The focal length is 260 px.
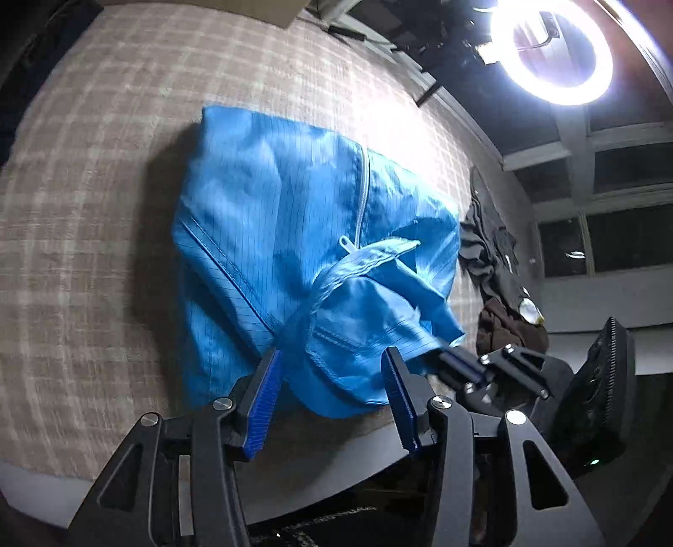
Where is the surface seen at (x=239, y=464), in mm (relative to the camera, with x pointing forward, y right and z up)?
(193, -90, -173)

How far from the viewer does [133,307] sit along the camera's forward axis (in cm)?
15.8

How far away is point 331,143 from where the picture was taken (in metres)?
0.24

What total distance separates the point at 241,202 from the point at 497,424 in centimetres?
20.1

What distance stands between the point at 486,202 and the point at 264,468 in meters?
0.72

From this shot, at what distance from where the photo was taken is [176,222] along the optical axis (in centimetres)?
15.1

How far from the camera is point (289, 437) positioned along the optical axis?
0.751 feet

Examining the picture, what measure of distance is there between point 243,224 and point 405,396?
15.6cm

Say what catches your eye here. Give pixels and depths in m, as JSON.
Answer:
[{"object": "blue garment", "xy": [295, 236], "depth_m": 0.212}, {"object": "pale zipper", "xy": [363, 198], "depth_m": 0.255}]

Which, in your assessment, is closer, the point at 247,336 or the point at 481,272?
the point at 247,336

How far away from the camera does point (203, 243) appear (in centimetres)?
15.9

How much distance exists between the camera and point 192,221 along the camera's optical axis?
153mm

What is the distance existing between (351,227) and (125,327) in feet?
0.74

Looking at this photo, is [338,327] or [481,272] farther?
[481,272]

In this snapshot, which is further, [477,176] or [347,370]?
[477,176]

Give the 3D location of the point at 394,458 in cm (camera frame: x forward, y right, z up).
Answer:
(31.7, 9.3, -26.0)

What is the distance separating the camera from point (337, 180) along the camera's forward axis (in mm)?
237

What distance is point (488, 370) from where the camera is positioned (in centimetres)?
18.5
